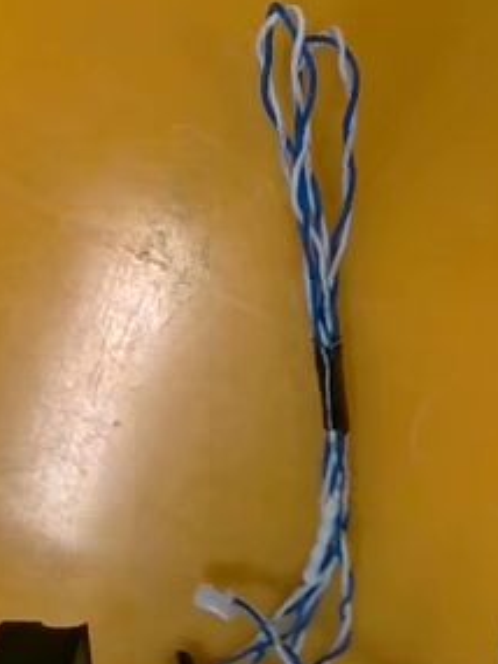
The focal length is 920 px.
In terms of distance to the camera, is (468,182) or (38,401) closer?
(468,182)

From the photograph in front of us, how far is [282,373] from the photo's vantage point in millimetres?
176

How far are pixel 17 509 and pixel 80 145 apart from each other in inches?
3.13

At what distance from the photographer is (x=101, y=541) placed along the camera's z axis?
19.9 cm

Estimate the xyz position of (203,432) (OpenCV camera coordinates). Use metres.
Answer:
(-0.009, 0.019, 0.184)

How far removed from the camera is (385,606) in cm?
19.5

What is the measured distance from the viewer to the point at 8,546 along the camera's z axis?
204mm

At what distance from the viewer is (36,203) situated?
0.171m

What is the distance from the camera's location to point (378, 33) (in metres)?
0.148

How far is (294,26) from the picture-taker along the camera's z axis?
14.9 cm

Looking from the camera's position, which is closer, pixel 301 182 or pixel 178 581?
pixel 301 182

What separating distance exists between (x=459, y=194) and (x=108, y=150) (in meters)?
0.063

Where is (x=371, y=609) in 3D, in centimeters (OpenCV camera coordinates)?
(2.5, 5.6, 19.6)

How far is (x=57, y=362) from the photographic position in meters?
0.183

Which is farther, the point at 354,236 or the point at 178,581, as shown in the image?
the point at 178,581

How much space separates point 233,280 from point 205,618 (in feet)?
0.250

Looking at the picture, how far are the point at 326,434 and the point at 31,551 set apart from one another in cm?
7.1

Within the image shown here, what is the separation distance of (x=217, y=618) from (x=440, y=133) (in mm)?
112

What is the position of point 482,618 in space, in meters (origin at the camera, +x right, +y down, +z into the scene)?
(0.047, 0.057, 0.192)

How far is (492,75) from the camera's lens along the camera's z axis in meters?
0.148

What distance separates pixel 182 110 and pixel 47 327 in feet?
0.167
